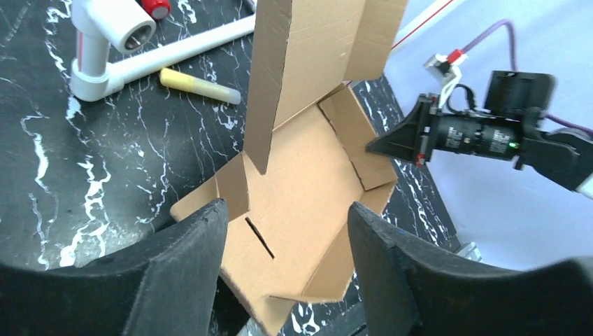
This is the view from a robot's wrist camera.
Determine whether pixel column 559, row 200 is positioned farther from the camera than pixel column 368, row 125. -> Yes.
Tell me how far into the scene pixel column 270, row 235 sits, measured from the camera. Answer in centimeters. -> About 36.6 centimetres.
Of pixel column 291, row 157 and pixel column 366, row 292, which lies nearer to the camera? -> Pixel column 366, row 292.
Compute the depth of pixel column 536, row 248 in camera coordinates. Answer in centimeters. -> About 65.2 centimetres.
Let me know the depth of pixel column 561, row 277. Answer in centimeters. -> About 3.7 centimetres.
